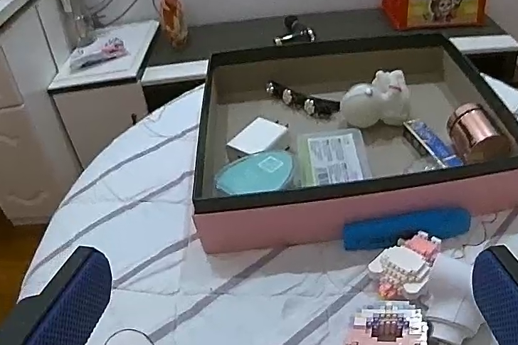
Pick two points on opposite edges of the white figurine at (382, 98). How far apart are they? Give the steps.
Physical span ≈ 6.9 cm
Edges: (341, 102), (409, 96)
Span in pixels = √((409 − 341)² + (102 − 96)²) = 68 px
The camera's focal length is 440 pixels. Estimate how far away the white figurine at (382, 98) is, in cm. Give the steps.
Depth = focal length × physical span / span in pixels = 440 × 6.9 / 68 = 44.6 cm
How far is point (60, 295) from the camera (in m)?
0.08
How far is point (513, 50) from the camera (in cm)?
123.7
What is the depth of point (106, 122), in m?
1.26
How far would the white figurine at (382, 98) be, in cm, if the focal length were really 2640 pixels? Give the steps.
Depth = focal length × physical span / span in pixels = 2640 × 6.9 / 68 = 267.9 cm
